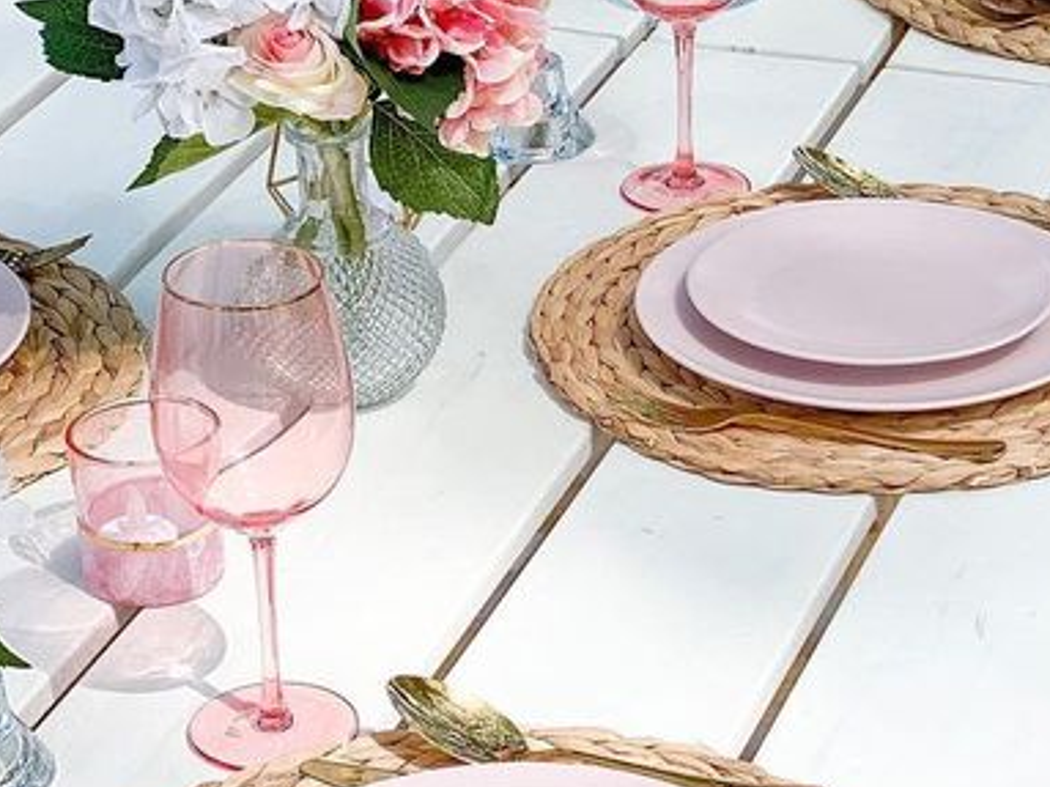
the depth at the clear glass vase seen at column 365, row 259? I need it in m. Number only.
2.46

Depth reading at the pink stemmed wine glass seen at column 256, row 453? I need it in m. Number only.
2.12

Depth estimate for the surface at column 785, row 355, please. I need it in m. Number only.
2.47

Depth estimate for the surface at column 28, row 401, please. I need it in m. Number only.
2.45

